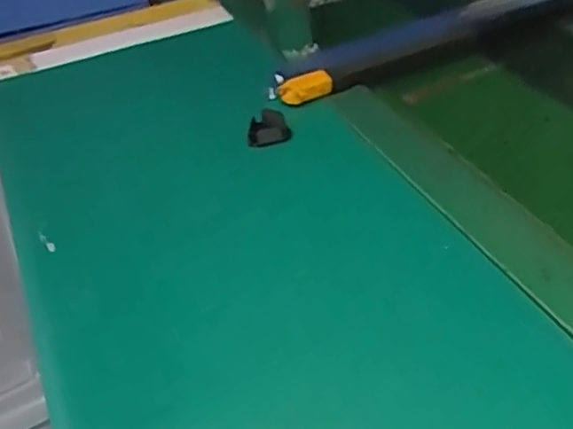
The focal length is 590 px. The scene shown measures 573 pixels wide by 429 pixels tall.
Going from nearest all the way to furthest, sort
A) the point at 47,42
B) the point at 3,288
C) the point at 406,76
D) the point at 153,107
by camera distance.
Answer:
the point at 406,76
the point at 47,42
the point at 153,107
the point at 3,288

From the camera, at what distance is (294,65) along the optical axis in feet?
2.024

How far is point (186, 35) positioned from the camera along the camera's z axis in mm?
740

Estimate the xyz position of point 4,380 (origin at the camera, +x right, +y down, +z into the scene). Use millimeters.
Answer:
(-370, 219, 778)

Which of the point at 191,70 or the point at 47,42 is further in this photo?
the point at 191,70

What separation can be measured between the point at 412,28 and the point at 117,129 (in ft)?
1.646

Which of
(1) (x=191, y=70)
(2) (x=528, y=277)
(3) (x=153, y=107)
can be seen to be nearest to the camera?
(2) (x=528, y=277)

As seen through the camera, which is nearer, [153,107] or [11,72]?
[11,72]

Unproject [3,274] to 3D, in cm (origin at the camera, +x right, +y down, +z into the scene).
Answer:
(-58.7, 12.4, 123.1)

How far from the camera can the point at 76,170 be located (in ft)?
3.294

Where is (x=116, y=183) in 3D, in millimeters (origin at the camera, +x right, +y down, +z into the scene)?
(-302, -56, 1054)

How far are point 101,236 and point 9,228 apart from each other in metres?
0.190

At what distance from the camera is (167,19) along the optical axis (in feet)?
2.507

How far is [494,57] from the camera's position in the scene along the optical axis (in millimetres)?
624

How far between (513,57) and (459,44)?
5.9 cm

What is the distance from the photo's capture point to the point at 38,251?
1.177 meters

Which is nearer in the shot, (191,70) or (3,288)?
(191,70)

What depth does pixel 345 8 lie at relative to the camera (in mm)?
833

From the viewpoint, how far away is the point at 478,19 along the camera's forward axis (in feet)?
2.099

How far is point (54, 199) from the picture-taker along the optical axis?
106.6cm

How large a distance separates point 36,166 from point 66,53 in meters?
0.330

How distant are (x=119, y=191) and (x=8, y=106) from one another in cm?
33.8

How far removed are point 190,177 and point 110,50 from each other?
1.212ft
